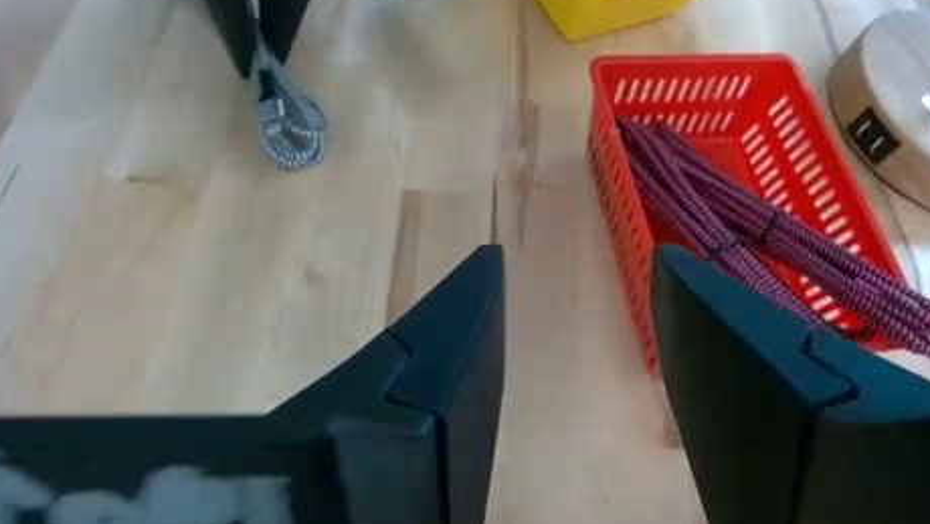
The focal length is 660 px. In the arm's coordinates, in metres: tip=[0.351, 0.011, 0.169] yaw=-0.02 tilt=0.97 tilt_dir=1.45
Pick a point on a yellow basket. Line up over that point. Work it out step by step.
Yellow basket: at (619, 5)
Where the gripper would land: (487, 476)
Offset right in the picture ≈ 0.060 m
Offset up in the picture ≈ 0.238 m
Picture right, in the arm's axes = (cos(yaw), sin(yaw)) = (cos(-0.02), sin(-0.02)) = (1.000, -0.020)
Picture up, in the arm's axes = (-sin(yaw), cos(yaw)) = (0.020, 1.000)
Move = offset right · picture right + offset up · picture up = 0.060 · (1.000, -0.020) + 0.238 · (0.020, 1.000) = (0.065, 0.237) m
Target = tip + move = (0.351, 0.011) + (0.065, 0.237) = (0.416, 0.248) m
Length of the move = √(0.065² + 0.237²) = 0.246 m
Lined up before the move (within 0.02 m)? 0.246 ≥ 0.02, so no
